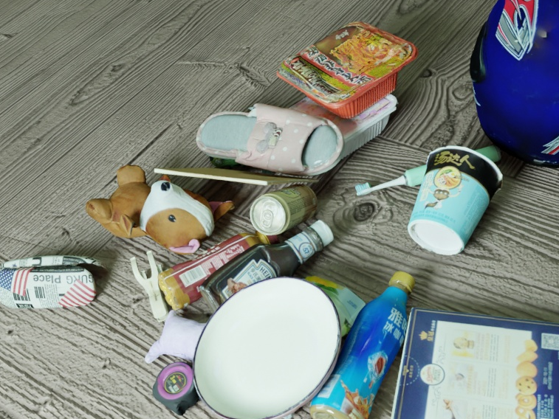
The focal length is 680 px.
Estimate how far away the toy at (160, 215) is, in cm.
102.5
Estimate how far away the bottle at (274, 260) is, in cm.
92.4
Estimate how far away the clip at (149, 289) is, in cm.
96.0
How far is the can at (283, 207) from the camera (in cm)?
97.1
